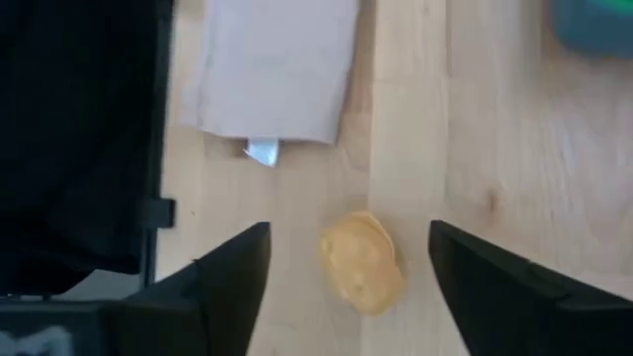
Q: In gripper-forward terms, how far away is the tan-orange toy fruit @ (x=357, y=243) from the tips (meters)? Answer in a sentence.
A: To be level with the tan-orange toy fruit @ (x=357, y=243), the gripper must still advance 0.063 m.
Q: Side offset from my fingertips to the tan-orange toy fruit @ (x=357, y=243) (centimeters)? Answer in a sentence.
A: In the left-right direction, the tan-orange toy fruit @ (x=357, y=243) is displaced from the claw by 1.2 cm right.
